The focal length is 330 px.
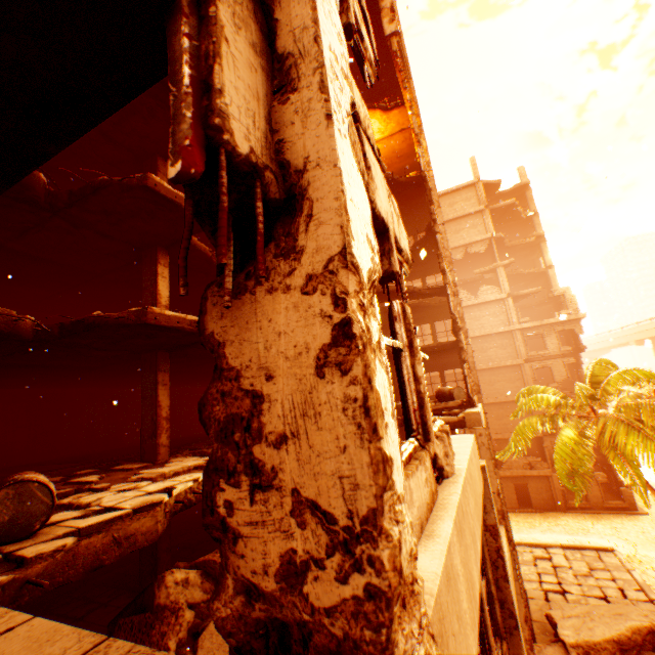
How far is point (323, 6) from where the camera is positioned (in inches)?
49.0

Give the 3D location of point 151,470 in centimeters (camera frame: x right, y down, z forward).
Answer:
(-342, 278, 638)

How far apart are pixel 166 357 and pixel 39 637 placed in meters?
8.02

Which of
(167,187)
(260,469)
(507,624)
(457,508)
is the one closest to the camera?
(260,469)

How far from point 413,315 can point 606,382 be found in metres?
9.83

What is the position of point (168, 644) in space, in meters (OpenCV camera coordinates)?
(-2.12, 4.21, 4.36)

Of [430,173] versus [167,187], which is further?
[430,173]

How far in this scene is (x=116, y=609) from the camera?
7.16 meters

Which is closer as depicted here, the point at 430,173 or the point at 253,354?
the point at 253,354

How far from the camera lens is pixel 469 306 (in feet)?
106

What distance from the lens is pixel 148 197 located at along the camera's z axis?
727 cm

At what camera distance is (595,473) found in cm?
2619

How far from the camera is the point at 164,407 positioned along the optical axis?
8.41 metres

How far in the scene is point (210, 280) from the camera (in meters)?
12.1

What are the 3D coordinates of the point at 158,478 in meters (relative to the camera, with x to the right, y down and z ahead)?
(-3.01, 2.68, 5.82)

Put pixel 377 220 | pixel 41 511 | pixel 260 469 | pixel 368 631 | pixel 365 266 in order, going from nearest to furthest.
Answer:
pixel 368 631 → pixel 260 469 → pixel 365 266 → pixel 377 220 → pixel 41 511

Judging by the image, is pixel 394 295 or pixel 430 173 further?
pixel 430 173

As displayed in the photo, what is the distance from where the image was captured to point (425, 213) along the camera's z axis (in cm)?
2059

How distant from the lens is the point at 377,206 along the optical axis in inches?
101

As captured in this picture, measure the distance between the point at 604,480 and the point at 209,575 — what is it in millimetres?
32084

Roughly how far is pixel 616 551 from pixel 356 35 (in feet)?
90.1

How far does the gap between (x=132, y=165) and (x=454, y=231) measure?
30899mm

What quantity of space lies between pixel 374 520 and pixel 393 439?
0.21 meters
